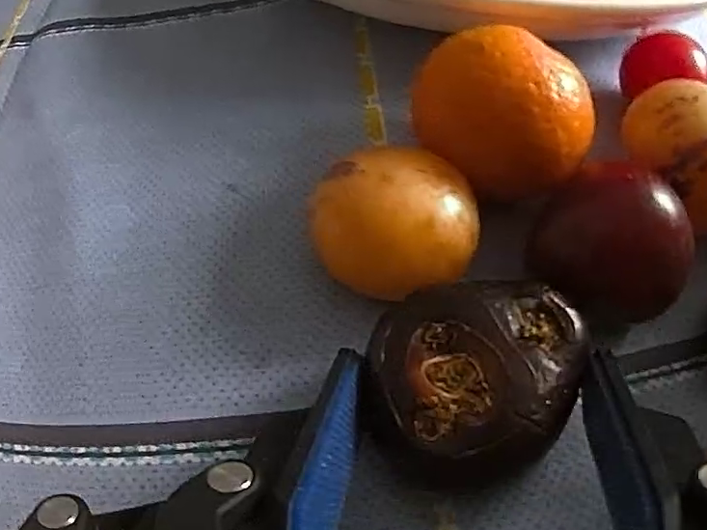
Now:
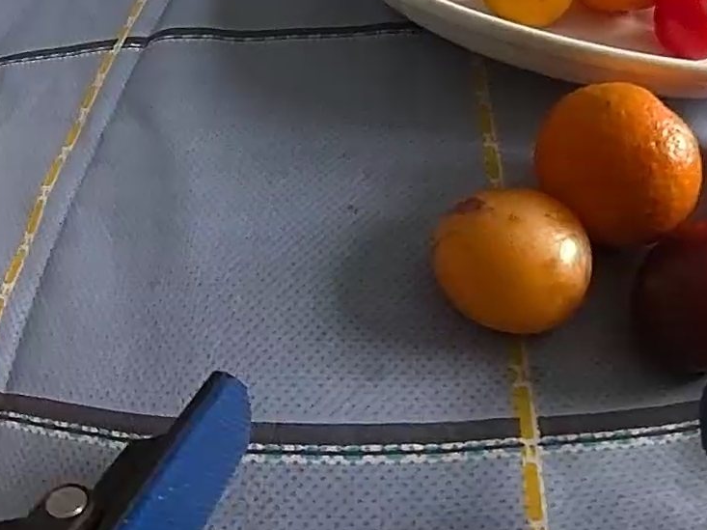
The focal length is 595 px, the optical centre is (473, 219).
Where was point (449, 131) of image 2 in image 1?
[330, 97]
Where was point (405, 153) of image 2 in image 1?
[284, 123]
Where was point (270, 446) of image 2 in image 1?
[163, 446]
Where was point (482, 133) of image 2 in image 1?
[364, 95]
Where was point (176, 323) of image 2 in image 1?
[63, 325]
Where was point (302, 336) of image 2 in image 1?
[185, 325]
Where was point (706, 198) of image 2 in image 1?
[601, 141]
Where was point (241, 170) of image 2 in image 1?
[121, 159]
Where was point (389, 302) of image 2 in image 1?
[270, 281]
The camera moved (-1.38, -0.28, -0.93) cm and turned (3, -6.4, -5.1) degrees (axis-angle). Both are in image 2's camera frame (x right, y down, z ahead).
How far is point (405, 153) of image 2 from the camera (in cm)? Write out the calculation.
Match in image 1: (284, 123)
Lens distortion: too large to triangulate
Depth ≈ 19.0 cm
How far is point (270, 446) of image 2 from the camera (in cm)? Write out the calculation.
Match in image 1: (163, 446)
Lens distortion: too large to triangulate
Depth ≈ 12.8 cm
